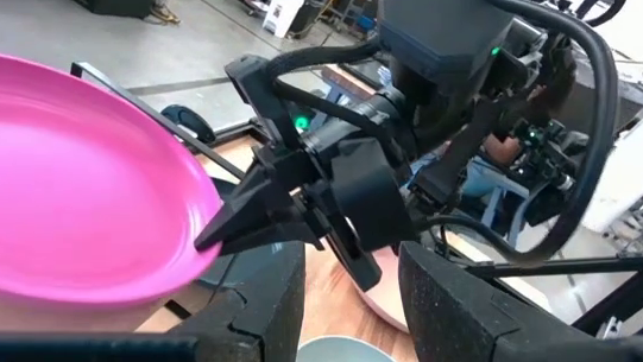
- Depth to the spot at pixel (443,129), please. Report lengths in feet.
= 0.9
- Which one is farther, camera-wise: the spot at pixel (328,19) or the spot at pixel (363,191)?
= spot at pixel (328,19)
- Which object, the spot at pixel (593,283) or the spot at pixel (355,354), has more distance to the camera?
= spot at pixel (593,283)
